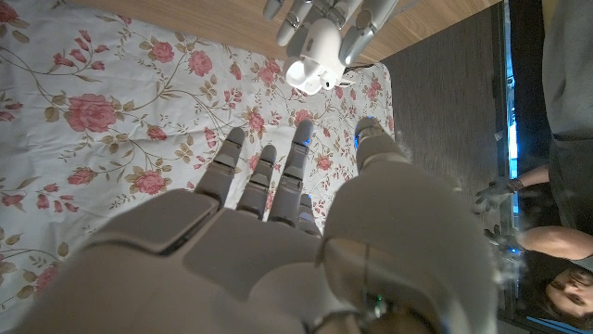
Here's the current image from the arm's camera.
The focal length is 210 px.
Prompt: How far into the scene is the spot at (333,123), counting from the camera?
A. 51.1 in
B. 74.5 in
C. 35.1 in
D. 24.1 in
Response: C

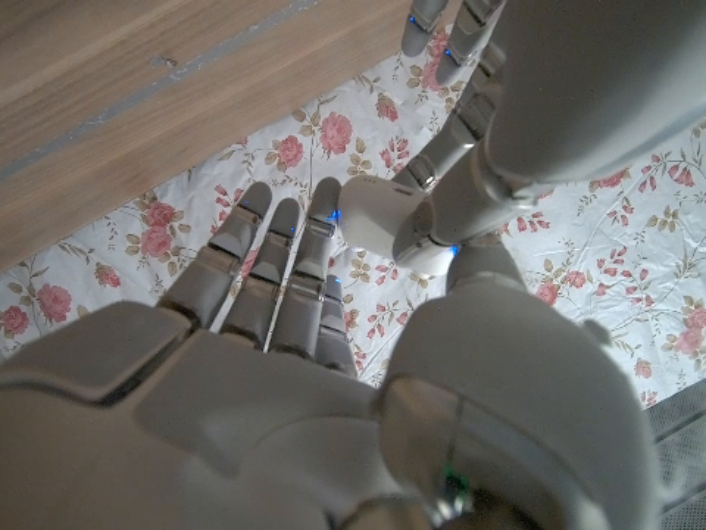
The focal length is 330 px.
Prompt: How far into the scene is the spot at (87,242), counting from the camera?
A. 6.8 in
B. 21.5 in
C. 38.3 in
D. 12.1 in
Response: B

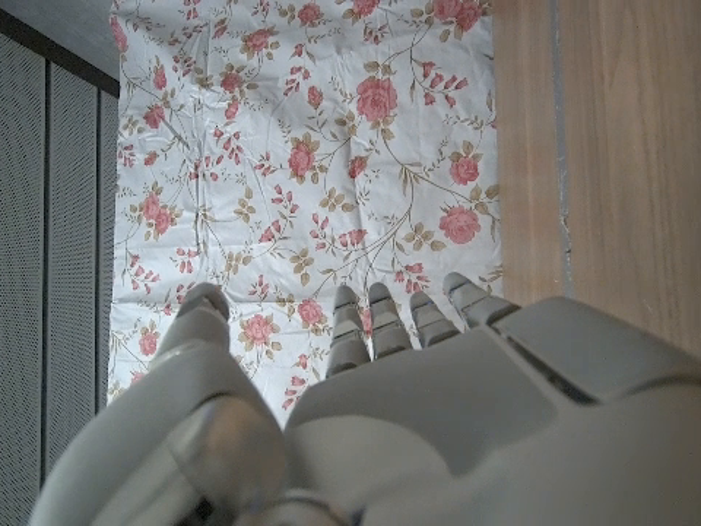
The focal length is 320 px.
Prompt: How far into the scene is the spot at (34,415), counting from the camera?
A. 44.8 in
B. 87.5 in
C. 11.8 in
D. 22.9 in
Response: A

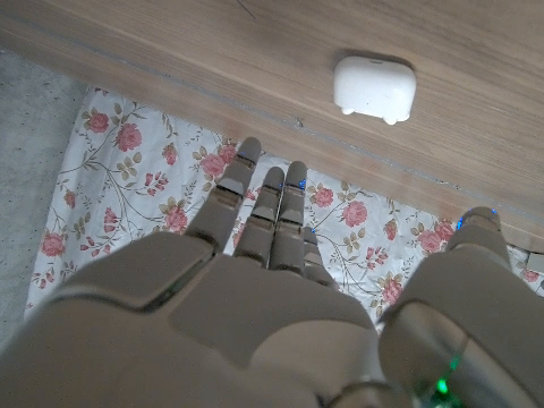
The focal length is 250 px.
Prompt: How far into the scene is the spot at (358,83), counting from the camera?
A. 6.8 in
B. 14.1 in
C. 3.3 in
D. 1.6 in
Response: A

